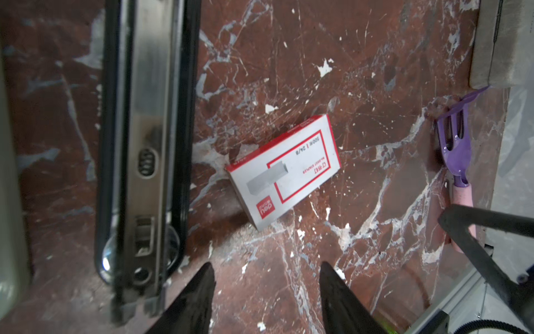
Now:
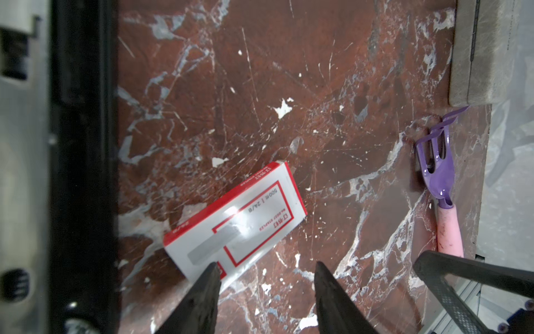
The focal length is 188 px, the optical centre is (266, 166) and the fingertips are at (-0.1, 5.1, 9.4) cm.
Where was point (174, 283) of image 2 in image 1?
[229, 213]
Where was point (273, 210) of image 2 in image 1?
[315, 157]
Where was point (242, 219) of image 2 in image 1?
[290, 160]
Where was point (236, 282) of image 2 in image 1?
[277, 222]
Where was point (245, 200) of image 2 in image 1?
[293, 143]
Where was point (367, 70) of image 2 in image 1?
[398, 42]
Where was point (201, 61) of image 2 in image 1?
[262, 14]
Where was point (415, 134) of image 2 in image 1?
[436, 111]
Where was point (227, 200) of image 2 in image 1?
[278, 141]
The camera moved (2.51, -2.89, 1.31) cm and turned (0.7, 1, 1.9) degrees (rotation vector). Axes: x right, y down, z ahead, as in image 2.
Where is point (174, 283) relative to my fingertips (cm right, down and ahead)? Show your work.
In image 1: (229, 213)
Lens distortion: small
Without the rotation = (229, 213) rotated by (-0.7, -1, -1.9) degrees = (227, 217)
Shift in y = 217 - 283 = -66 px
Pixels from centre = 217 - 166 = 51 px
Depth = (focal length · move down - pixels from centre · move ahead) / shift = (188 · (-2.89) - 51 · 1.31) / (-66) = (-543.32 - 66.81) / (-66) = -610.13 / (-66) = 9.2 cm
Right of the camera ≈ -4.5 cm
Down from the camera ≈ 5.4 cm
Offset = (right, down, depth) - fingertips = (-4.5, 5.4, 9.2) - (-0.1, 5.1, 9.4) = (-4.4, 0.3, -0.2) cm
Would the fingertips close on that exact spot? maybe
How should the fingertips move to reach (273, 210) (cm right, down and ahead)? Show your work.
In image 1: (315, 157)
Lens distortion: small
Without the rotation = (315, 157) rotated by (-0.7, -1, -1.9) degrees = (311, 158)
Shift in y = 158 - 210 = -52 px
Pixels from centre = 158 - 166 = -8 px
Depth = (focal length · move down - pixels from centre · move ahead) / shift = (188 · (-2.89) - (-8) · 1.31) / (-52) = (-543.32 - (-10.48)) / (-52) = -532.84 / (-52) = 10.2 cm
Right of the camera ≈ 0.4 cm
Down from the camera ≈ 2.2 cm
Offset = (right, down, depth) - fingertips = (0.4, 2.2, 10.2) - (-0.1, 5.1, 9.4) = (0.5, -2.9, 0.8) cm
Would the fingertips close on that exact spot? no
